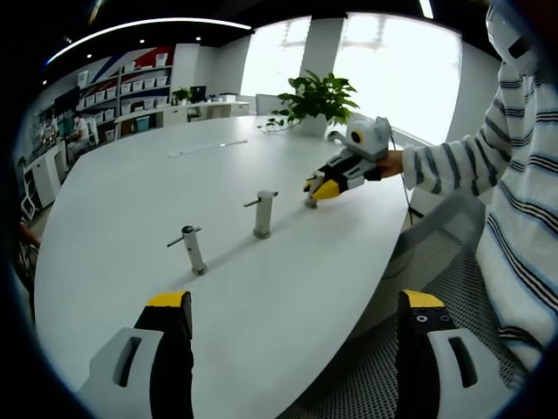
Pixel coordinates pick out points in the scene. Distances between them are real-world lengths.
<question>I'd like to know the distance between the point at 270,249 and the point at 364,98.</question>
<answer>Approximately 103.0in.</answer>
<question>Compare the depth of the point at 243,106 and the point at 147,192; which is closer to the camera?</question>
<answer>The point at 147,192.</answer>
<question>What's the straight distance from the point at 147,192 over to the point at 355,165?</question>
<answer>Approximately 16.7in.</answer>
<question>How far does the camera sit from the point at 208,141?</question>
<answer>Approximately 23.0in.</answer>
<question>Say the depth of the point at 364,98.</question>
<answer>Approximately 79.6in.</answer>
<question>At what distance from the camera does the point at 270,249 appear?</question>
<answer>Approximately 9.5in.</answer>
